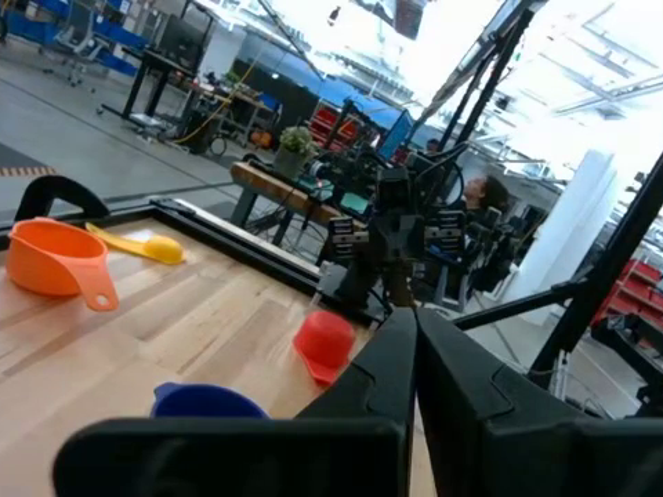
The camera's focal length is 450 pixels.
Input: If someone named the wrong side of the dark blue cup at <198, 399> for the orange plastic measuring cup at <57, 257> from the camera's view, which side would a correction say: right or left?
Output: Left.
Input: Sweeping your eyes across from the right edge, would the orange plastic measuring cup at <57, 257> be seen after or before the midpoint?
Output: After.
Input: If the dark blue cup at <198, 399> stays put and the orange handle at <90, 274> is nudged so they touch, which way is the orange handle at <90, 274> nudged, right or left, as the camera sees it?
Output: Right.
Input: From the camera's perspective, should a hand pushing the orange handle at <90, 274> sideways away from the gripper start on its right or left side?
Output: Right.
